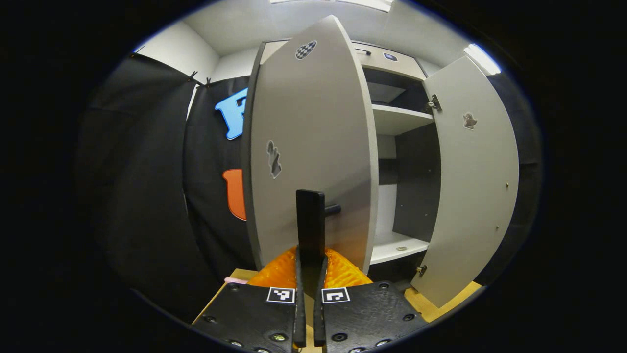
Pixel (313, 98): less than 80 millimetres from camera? no
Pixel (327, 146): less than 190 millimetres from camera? yes
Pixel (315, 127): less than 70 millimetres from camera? no
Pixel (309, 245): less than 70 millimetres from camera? no
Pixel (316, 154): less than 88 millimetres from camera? no
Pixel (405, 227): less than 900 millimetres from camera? yes
